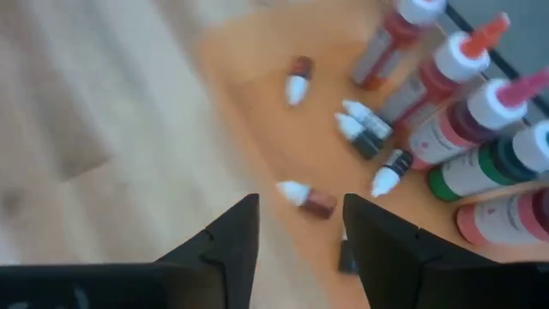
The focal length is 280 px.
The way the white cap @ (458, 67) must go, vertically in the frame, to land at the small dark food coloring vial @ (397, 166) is down.
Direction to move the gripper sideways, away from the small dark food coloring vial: left.
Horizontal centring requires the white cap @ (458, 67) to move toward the left.
